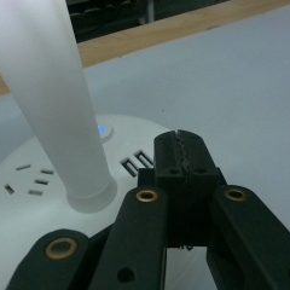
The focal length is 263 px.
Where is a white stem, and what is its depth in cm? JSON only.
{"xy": [45, 91], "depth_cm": 7.5}
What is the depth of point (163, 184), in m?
0.075
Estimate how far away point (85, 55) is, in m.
0.312
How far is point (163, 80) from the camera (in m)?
0.241
